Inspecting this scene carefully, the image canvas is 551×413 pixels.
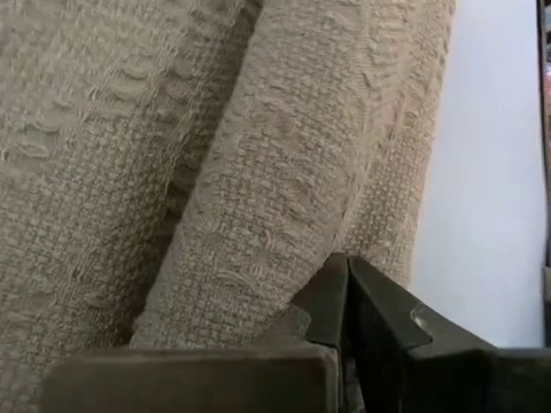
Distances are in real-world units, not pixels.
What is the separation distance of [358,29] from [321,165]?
3.8 cm

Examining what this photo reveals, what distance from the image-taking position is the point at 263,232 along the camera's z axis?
85mm

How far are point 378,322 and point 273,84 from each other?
0.197ft

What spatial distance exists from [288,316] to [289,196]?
2.9 centimetres

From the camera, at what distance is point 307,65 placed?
92 millimetres

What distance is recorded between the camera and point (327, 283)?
83 mm

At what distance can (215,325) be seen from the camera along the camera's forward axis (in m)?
0.08

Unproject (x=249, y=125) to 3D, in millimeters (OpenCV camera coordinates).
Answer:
(-6, -19, 90)

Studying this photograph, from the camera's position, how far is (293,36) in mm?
94

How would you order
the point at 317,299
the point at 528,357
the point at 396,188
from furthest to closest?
the point at 396,188, the point at 317,299, the point at 528,357

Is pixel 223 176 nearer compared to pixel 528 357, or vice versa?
pixel 528 357

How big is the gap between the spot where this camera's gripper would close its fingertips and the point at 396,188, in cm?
3.1

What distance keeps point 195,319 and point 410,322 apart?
4.6 cm

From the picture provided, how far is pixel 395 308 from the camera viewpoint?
7.0cm

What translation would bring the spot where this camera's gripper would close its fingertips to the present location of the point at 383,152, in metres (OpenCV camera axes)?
(0.013, -0.037, 0.002)

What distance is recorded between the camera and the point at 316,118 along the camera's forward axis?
0.09 m

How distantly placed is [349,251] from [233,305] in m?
0.04

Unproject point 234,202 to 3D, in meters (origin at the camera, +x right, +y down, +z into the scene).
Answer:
(-0.009, -0.001, 0.087)

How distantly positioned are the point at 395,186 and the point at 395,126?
0.061 ft

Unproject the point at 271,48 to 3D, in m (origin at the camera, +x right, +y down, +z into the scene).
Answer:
(-0.001, -0.040, 0.095)

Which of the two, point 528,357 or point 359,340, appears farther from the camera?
point 359,340

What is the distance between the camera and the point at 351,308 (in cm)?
8.7

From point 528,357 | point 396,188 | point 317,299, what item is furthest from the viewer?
point 396,188

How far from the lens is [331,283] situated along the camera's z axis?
0.08 meters
